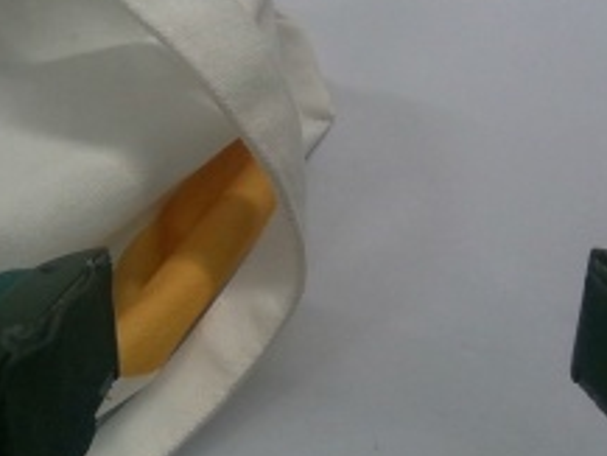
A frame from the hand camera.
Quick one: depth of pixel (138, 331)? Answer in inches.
6.5 inches
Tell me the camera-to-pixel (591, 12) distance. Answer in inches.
11.3 inches
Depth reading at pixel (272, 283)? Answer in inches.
6.5 inches
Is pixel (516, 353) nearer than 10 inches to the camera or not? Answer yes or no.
yes
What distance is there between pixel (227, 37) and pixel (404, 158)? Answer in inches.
5.0 inches
